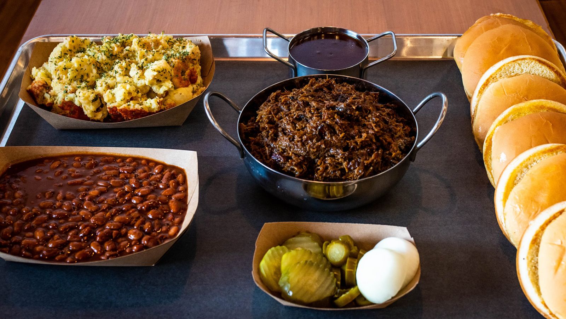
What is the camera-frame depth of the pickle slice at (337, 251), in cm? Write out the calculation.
Edges: (337, 240), (337, 266)
Real span across the view ~ 3.0 cm
Span in the image = 266 - 240 = 26 px
Focal length ~ 980 px
Depth = focal length * real span / span in the image = 980 * 3.0 / 26 = 113.1 cm
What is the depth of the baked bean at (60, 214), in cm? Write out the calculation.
Edges: (52, 215), (69, 213)
Real span across the view ~ 2.1 cm
Span in the image = sqrt((69 - 52)**2 + (215 - 213)**2) = 17 px
Depth = focal length * real span / span in the image = 980 * 2.1 / 17 = 121.1 cm
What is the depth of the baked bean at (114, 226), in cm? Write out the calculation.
Edges: (105, 225), (122, 225)
Real span across the view ~ 2.0 cm
Span in the image = 122 - 105 = 17 px
Depth = focal length * real span / span in the image = 980 * 2.0 / 17 = 115.3 cm
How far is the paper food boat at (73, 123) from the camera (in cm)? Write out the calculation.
Edges: (20, 86), (212, 79)
Real span across the view ~ 25.4 cm
Span in the image = sqrt((212 - 20)**2 + (86 - 79)**2) = 192 px
Depth = focal length * real span / span in the image = 980 * 25.4 / 192 = 129.6 cm
